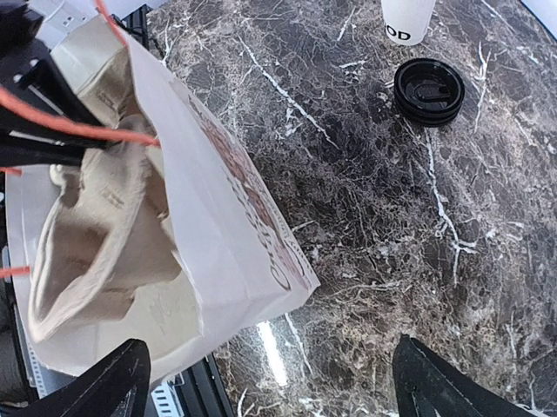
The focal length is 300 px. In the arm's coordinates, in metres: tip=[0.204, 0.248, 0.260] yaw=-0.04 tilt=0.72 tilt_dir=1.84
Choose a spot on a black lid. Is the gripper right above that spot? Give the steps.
Black lid: pixel (428, 86)
Going straight down, the gripper lands at: (327, 302)
Gap right in the picture ≈ 0.148 m
Gap up in the picture ≈ 0.252 m
Picture right, in the arm's axes = (cos(yaw), sin(yaw)) = (cos(-0.04), sin(-0.04)) = (0.999, -0.040)
Picture up, in the arm's axes = (-sin(yaw), cos(yaw)) = (0.040, 0.999)
Move = gap right × picture right + gap up × picture up = 0.148 × (0.999, -0.040) + 0.252 × (0.040, 0.999) = (0.158, 0.246) m
New position = tip + move = (0.204, 0.248) + (0.158, 0.246) = (0.362, 0.494) m
Distance to move = √(0.158² + 0.246²) = 0.292 m
Lined up (within 0.02 m)? 0.292 ≥ 0.02, so no
